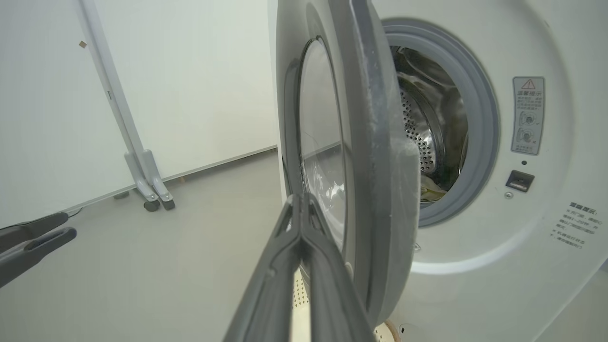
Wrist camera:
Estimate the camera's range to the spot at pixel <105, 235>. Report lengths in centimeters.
87.2 centimetres
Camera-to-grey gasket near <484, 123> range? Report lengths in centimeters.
28.5 centimetres
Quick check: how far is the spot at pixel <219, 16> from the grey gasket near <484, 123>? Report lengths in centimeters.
107.8 centimetres
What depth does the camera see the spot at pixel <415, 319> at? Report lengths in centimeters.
44.5 centimetres
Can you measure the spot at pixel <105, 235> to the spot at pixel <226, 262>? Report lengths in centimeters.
51.0 centimetres
